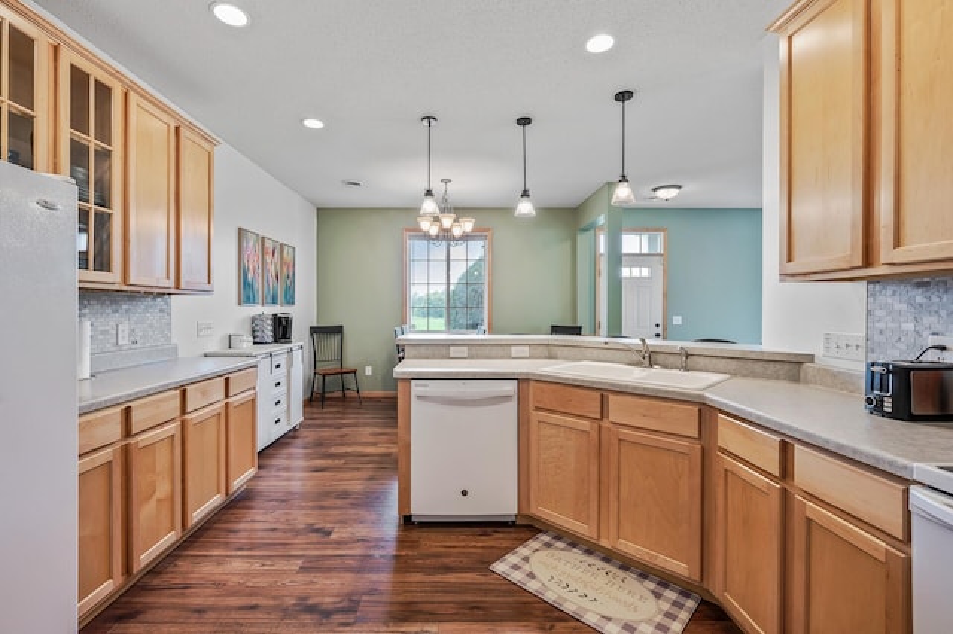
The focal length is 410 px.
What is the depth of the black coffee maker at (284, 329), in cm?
418.8
